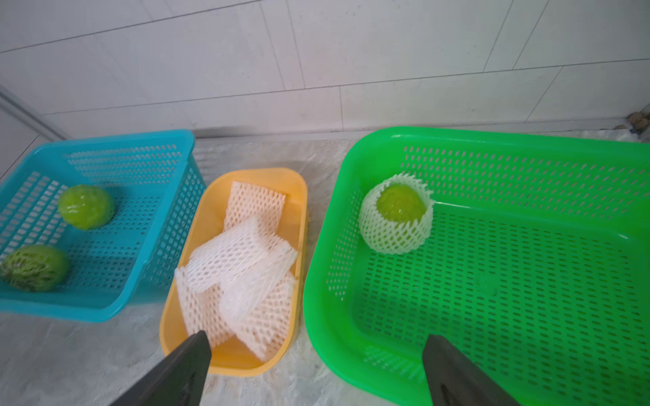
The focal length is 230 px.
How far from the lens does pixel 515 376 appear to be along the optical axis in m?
0.24

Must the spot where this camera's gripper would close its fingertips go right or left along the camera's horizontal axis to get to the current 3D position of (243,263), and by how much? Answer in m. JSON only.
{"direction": "left", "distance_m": 0.085}

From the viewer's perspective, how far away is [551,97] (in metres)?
0.36

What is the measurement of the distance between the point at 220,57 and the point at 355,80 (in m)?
0.22

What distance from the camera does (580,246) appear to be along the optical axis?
0.27m

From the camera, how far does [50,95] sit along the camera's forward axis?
1.575 ft

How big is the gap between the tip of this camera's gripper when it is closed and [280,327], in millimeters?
169

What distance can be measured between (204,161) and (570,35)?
593mm

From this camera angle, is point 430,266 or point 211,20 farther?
point 211,20

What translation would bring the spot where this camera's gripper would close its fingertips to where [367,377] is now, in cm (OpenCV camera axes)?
(4.2, 7.1, 8.9)

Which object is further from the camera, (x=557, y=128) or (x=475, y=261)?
(x=557, y=128)

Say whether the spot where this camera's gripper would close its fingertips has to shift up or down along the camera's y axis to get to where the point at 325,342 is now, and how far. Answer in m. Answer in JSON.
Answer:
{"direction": "down", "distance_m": 0.054}

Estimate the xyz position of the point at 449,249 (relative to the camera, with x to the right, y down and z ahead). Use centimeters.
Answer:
(18.0, 4.3, 30.5)

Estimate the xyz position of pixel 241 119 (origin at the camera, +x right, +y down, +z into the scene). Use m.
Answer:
(-0.152, -0.184, 0.470)

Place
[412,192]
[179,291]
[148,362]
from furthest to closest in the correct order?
[148,362], [179,291], [412,192]

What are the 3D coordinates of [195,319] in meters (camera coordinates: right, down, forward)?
(-0.147, 0.119, 0.280)

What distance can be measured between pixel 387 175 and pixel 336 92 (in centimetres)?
17.9

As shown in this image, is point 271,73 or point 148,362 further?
point 271,73

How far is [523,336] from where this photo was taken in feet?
0.82

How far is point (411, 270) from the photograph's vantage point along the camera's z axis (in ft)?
0.99

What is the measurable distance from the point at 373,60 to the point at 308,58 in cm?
10.1

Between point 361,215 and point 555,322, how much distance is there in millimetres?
237

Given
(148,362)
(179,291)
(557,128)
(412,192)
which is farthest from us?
(557,128)

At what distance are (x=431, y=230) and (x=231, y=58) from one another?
39.8cm

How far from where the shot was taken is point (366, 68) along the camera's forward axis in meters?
0.35

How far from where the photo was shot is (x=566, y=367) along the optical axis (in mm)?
232

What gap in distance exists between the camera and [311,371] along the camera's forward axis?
0.908 feet
